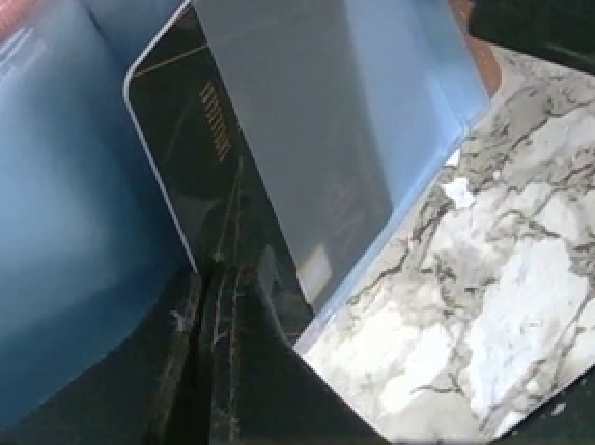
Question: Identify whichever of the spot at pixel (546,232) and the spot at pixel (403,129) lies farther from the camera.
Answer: That's the spot at pixel (546,232).

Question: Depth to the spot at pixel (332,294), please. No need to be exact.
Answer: 17 centimetres or so.

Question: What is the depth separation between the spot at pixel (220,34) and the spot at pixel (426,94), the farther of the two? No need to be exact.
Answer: The spot at pixel (426,94) sits 6 centimetres further back.

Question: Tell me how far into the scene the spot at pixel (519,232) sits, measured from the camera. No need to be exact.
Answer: That's 24 centimetres.

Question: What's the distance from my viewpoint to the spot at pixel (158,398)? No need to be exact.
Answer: Around 9 centimetres.

